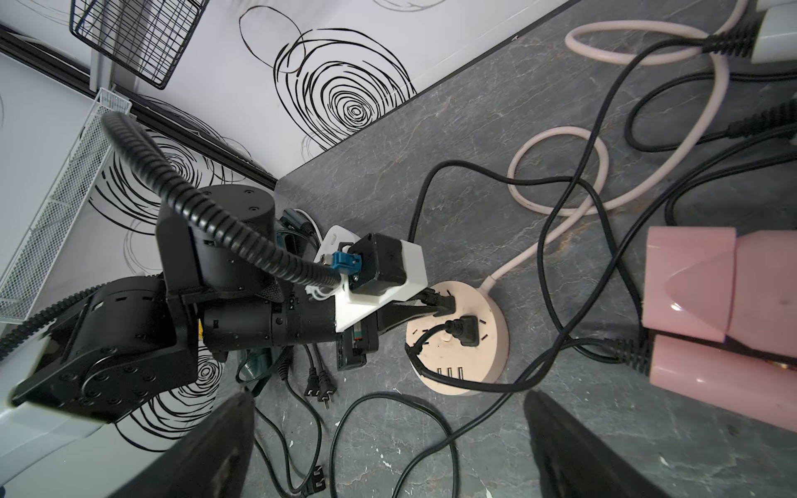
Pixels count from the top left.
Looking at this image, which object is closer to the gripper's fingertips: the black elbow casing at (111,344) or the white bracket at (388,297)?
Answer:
the white bracket
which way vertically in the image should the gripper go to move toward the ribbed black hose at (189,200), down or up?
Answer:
up
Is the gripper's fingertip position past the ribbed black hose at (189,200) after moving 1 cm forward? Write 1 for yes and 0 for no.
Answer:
0
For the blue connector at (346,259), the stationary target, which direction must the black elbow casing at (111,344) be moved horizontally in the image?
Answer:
right
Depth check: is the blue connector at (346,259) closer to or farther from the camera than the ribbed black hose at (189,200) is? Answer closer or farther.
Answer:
farther
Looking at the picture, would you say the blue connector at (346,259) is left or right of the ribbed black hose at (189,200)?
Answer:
right
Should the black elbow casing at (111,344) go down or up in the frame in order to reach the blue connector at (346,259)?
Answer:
up
